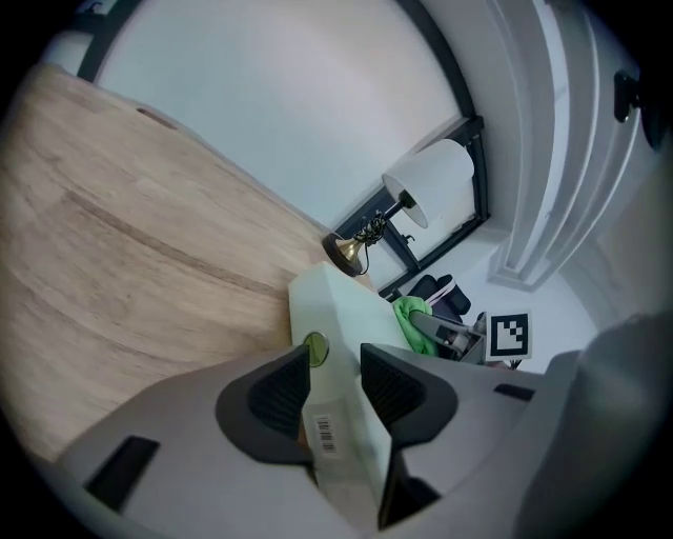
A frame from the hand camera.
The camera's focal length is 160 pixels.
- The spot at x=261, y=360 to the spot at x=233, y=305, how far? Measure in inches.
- 3.0 in or so.
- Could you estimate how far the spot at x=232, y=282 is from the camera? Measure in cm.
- Looks like 13.9 cm.
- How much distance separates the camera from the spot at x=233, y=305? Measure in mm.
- Depth: 126 mm.
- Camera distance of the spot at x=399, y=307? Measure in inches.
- About 10.7 in from the camera.
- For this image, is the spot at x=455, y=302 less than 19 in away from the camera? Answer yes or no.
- no
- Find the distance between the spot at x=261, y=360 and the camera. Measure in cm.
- Maybe 7.1 cm.
